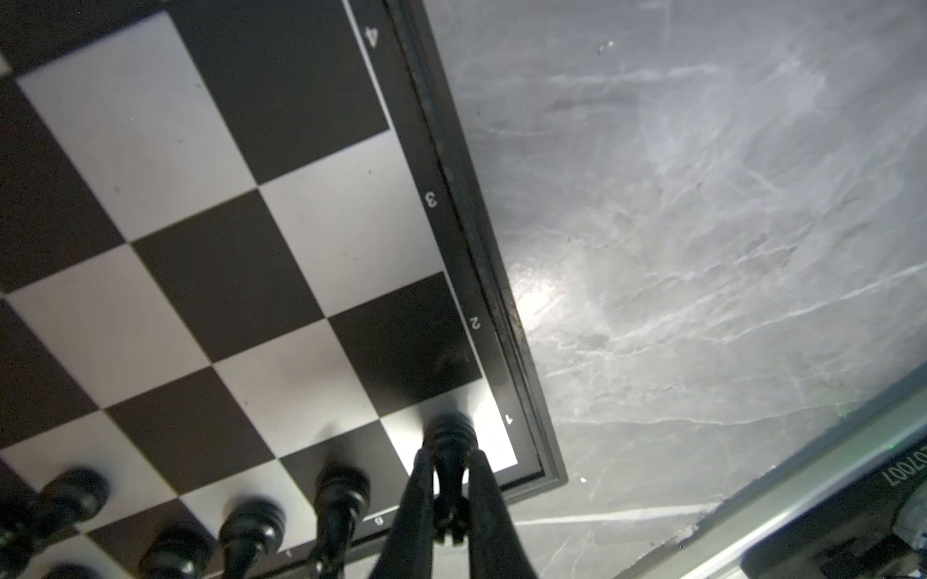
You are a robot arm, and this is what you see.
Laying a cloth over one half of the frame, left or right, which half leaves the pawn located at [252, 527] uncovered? right
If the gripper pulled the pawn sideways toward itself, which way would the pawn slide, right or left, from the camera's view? right
